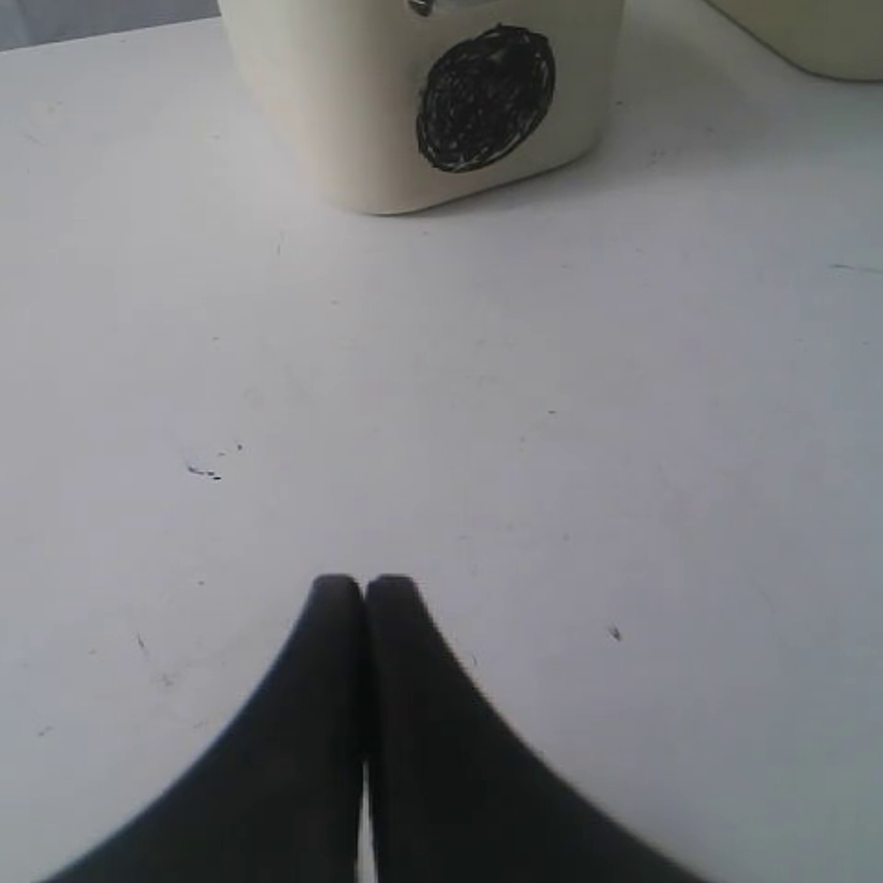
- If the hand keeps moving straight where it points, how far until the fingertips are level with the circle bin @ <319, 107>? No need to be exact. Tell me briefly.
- 30 centimeters ahead.
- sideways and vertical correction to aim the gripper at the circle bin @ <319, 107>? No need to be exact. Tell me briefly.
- 1 centimeter left and 5 centimeters up to line up with the circle bin @ <319, 107>.
